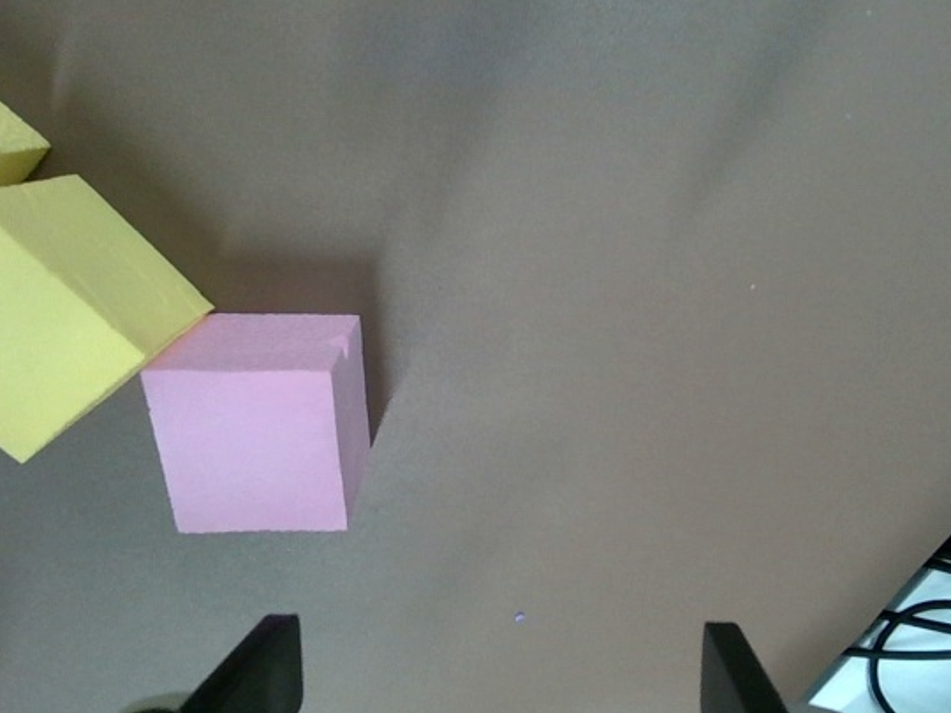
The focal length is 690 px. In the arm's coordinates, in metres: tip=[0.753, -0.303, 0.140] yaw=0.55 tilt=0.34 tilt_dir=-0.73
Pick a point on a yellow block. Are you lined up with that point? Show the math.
Yellow block: at (9, 148)
Where the gripper would land: (487, 408)
Gap right in the picture ≈ -0.147 m
Gap up in the picture ≈ 0.112 m
Picture right, in the arm's axes = (cos(yaw), sin(yaw)) = (cos(0.55), sin(0.55)) = (0.853, 0.523)
Picture up, in the arm's axes = (-sin(yaw), cos(yaw)) = (-0.523, 0.853)
Move = gap right × picture right + gap up × picture up = -0.147 × (0.853, 0.523) + 0.112 × (-0.523, 0.853) = (-0.184, 0.019) m
New position = tip + move = (0.753, -0.303) + (-0.184, 0.019) = (0.569, -0.284) m
Length of the move = √((-0.184)² + 0.019²) = 0.185 m
Lined up (within 0.02 m)? 0.185 ≥ 0.02, so no
